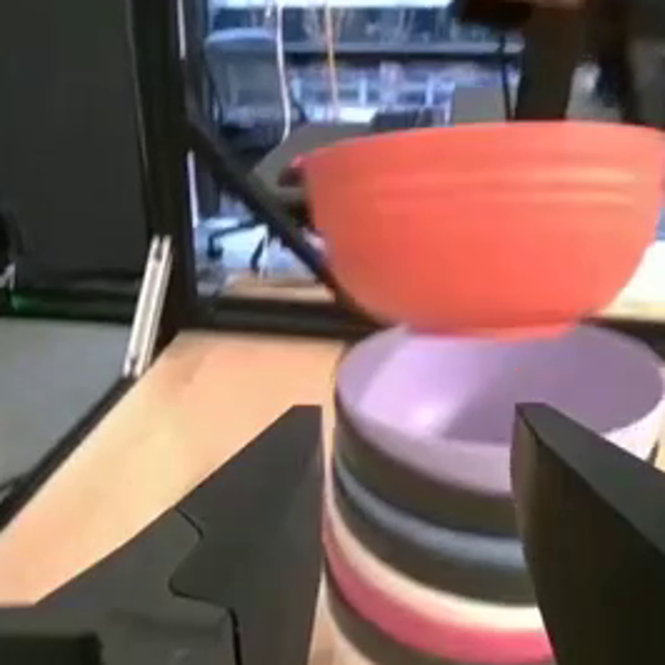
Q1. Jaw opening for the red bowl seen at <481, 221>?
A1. about 7.1 centimeters

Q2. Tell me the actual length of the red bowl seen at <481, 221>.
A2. about 11.4 centimeters

